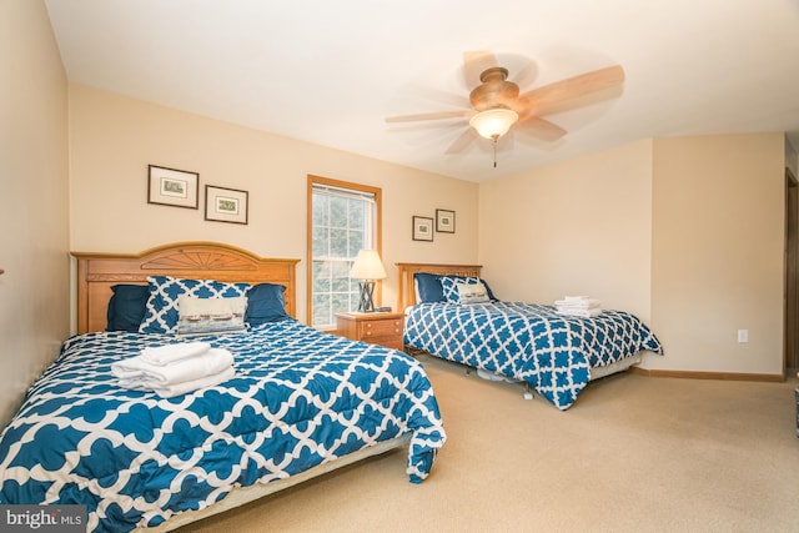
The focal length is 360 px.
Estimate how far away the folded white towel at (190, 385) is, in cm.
138.1
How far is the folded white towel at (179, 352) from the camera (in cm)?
142.4
